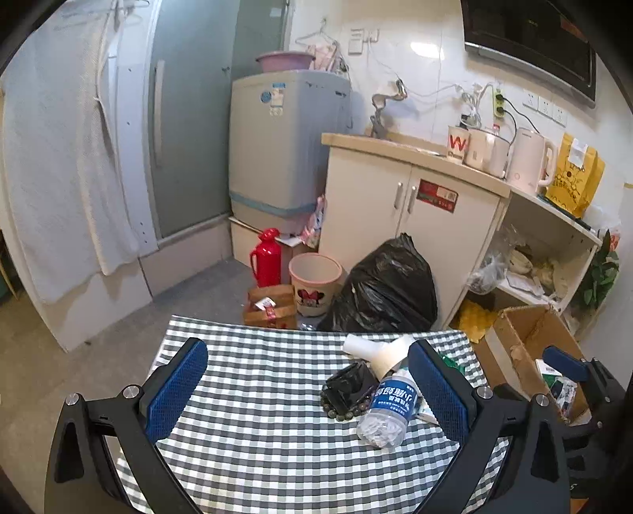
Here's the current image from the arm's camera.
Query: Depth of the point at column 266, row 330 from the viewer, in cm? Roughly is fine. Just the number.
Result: 41
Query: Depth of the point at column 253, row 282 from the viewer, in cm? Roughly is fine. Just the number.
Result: 134
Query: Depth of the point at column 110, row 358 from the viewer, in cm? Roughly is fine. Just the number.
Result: 79
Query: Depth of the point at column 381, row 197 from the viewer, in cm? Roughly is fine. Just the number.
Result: 87
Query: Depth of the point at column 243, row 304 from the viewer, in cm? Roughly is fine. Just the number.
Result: 119
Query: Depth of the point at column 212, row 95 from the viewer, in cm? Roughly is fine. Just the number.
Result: 92
